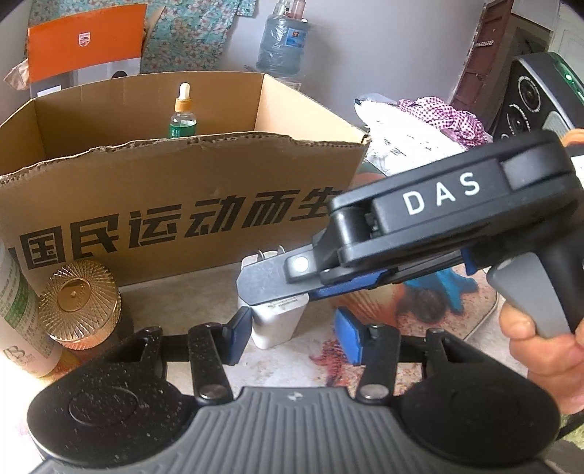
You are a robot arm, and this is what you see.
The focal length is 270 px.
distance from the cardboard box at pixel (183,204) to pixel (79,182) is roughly 6.7 cm
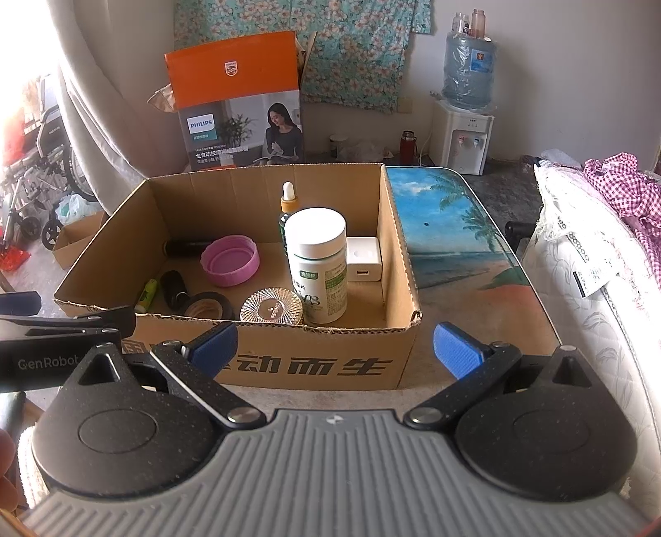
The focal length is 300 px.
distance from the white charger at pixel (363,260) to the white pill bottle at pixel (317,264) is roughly 10.4 cm
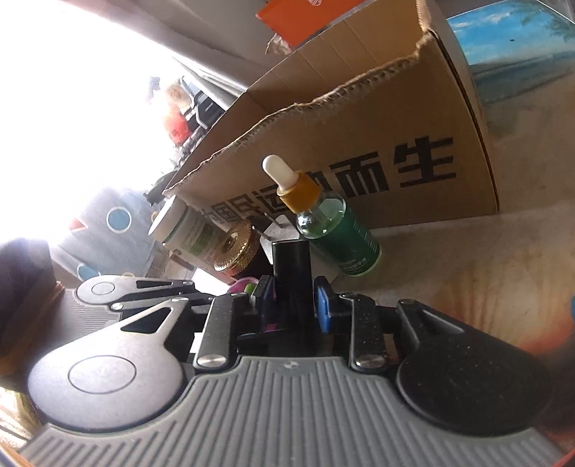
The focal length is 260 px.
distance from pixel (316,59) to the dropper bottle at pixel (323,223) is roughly 27.1 cm
